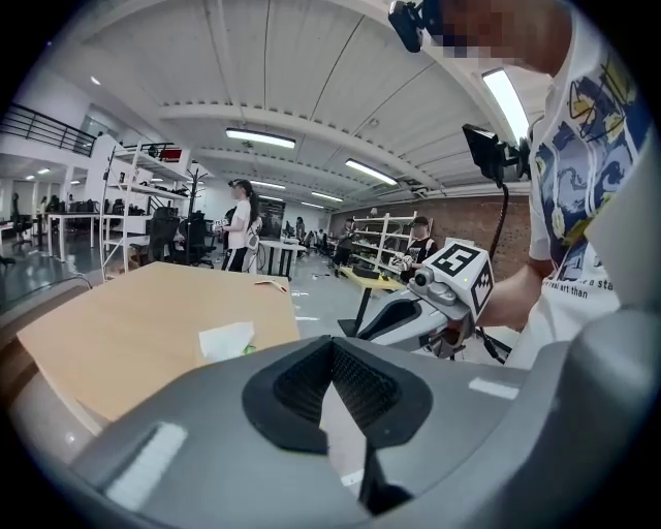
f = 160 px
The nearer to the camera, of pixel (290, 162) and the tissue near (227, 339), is the tissue near (227, 339).
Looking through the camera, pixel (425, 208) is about 3.3 m away.
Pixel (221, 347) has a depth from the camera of 0.3 m.
